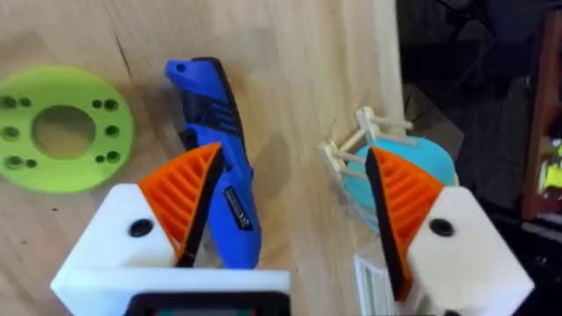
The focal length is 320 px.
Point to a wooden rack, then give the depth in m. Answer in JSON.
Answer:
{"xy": [366, 123], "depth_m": 0.395}

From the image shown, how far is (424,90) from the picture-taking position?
1778 mm

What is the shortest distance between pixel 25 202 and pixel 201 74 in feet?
0.519

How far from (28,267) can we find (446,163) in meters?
0.384

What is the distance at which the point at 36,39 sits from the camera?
8.58 inches

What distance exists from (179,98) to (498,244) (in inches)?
9.88

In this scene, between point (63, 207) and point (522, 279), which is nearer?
point (522, 279)

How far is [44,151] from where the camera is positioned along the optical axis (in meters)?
0.222

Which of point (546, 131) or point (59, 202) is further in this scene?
point (546, 131)

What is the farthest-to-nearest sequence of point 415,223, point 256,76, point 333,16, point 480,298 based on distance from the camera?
point 333,16 → point 256,76 → point 415,223 → point 480,298

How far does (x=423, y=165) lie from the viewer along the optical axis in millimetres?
349

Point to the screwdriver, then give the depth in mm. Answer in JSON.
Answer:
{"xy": [234, 162], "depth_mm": 276}

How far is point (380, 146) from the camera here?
0.391m

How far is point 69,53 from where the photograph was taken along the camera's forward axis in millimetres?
230

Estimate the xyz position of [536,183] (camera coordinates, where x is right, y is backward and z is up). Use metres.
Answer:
(0.828, -1.054, -0.097)

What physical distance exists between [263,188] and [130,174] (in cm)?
13.3

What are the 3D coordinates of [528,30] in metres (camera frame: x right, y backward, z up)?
(1.098, -1.448, 0.558)

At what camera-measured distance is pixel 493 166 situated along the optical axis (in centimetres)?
250.6

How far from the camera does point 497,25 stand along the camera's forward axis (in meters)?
1.408
